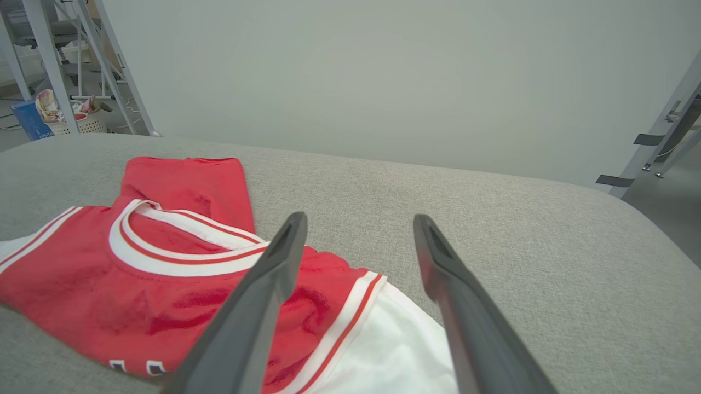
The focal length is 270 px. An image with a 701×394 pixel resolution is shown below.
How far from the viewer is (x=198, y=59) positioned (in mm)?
618

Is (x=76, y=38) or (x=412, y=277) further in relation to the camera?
(x=76, y=38)

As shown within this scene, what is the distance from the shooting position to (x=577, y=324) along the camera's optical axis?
19.8cm

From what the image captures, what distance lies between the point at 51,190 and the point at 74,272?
239 millimetres

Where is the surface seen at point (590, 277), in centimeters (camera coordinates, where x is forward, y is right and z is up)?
(23.6, 21.9, -7.4)

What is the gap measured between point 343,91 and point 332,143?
12.5cm

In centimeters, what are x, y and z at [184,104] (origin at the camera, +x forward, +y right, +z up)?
(70.9, -43.8, 24.4)

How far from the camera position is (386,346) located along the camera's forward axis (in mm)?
174

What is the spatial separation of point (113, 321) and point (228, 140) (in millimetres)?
641

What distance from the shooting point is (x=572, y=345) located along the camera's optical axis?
0.609 ft

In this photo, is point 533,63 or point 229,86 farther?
point 229,86

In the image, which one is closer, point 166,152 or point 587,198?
point 587,198

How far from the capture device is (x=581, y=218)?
31.1cm

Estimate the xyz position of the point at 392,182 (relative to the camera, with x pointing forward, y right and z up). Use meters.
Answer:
(0.360, 0.058, 0.018)

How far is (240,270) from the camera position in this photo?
0.192 metres

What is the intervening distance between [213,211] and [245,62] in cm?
47.7

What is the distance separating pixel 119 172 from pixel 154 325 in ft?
0.988

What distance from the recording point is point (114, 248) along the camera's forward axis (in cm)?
19.5

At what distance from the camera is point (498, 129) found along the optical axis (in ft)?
1.728

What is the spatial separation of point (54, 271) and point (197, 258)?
0.343ft

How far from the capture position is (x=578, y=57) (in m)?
0.424

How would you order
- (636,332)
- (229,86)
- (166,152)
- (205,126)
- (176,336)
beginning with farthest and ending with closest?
1. (205,126)
2. (229,86)
3. (166,152)
4. (636,332)
5. (176,336)

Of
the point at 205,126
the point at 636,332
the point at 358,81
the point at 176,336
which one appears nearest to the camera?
the point at 176,336
